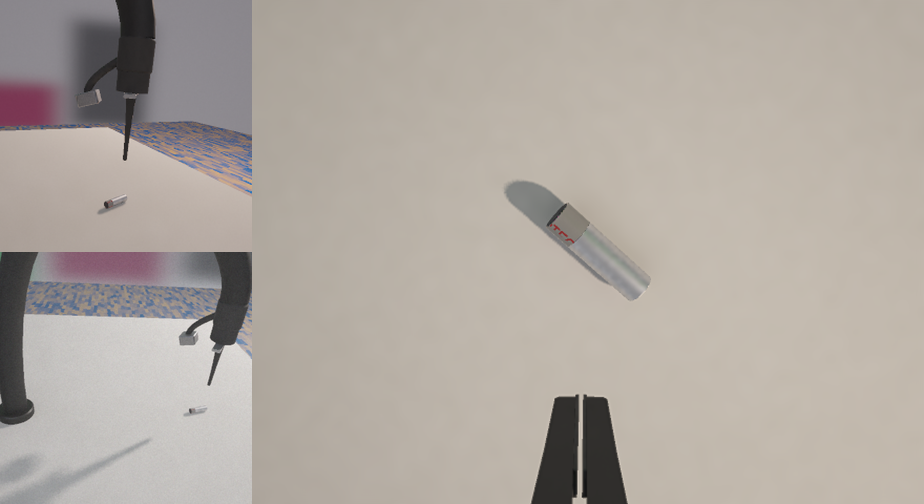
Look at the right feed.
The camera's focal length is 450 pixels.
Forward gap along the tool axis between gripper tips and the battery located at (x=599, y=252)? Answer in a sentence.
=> Counting only the direction the gripper points, the battery located at (x=599, y=252) is ahead of the jaw tips by 85 mm.
